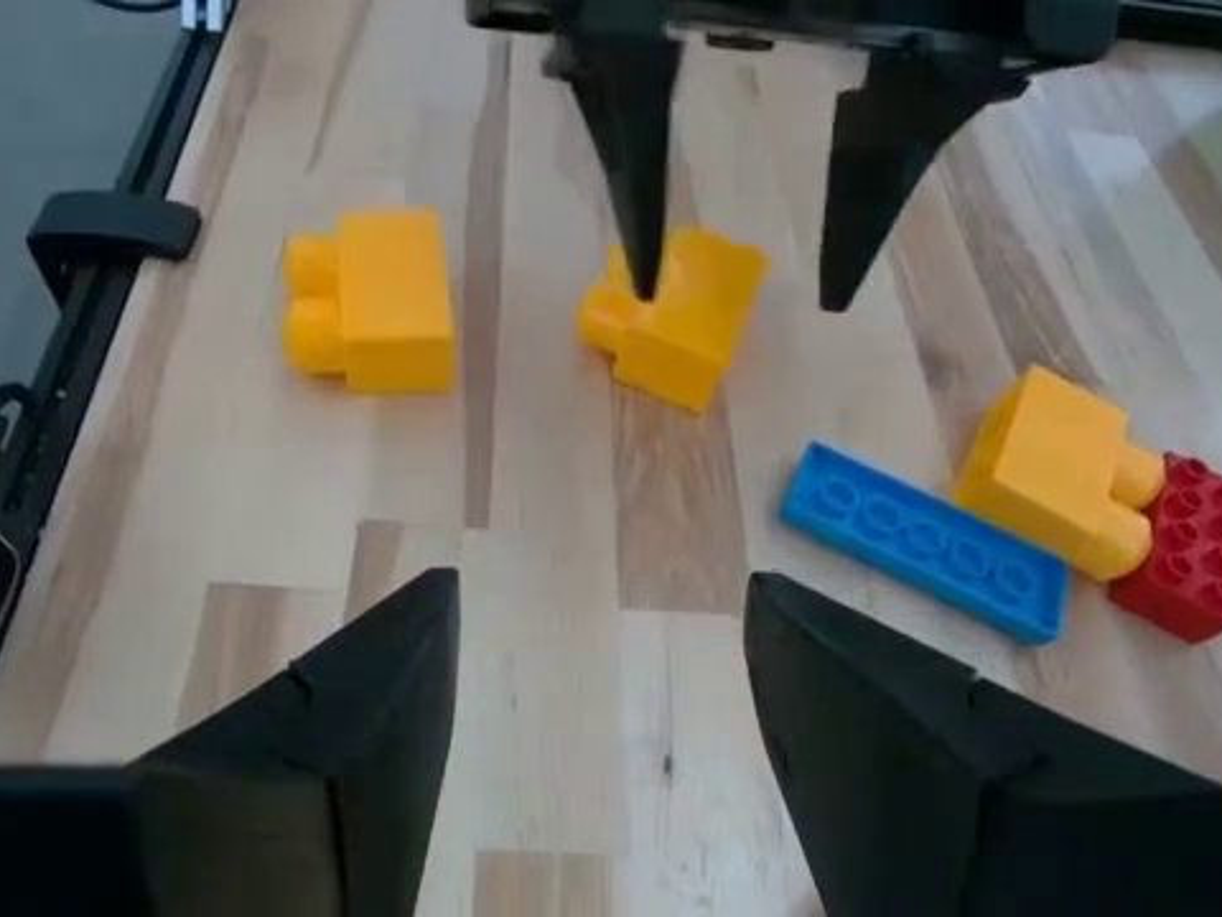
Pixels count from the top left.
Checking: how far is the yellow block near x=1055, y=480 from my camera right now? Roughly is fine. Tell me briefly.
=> Looks like 282 mm.
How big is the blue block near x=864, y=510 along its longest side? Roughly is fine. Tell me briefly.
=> About 97 mm, I think.
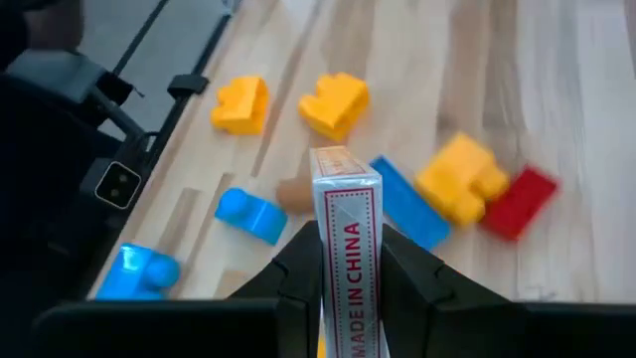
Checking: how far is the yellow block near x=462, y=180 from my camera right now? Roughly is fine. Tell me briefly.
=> Looks like 271 mm.
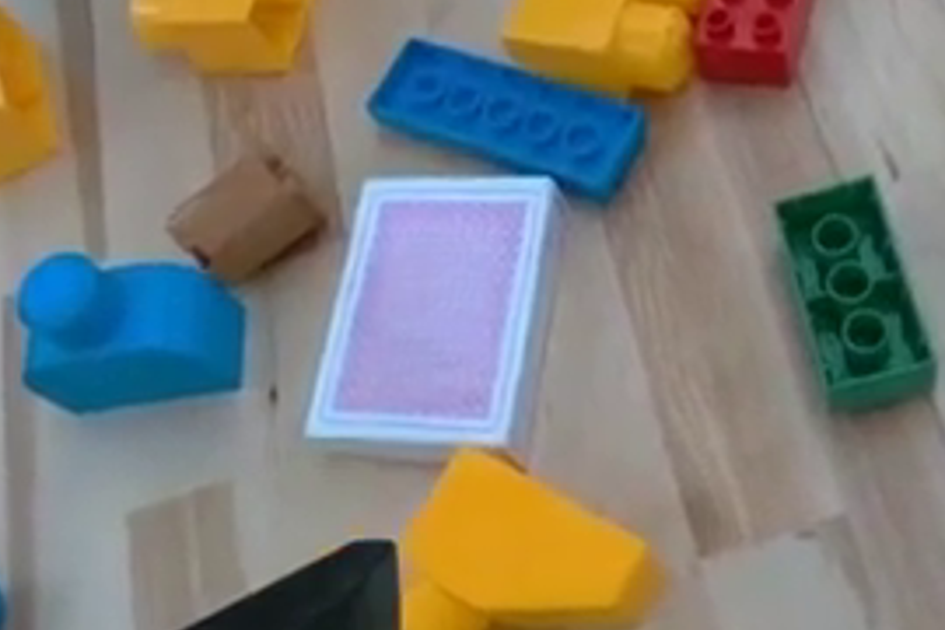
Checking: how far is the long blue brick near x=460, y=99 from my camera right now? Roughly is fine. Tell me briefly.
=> Looks like 397 mm.
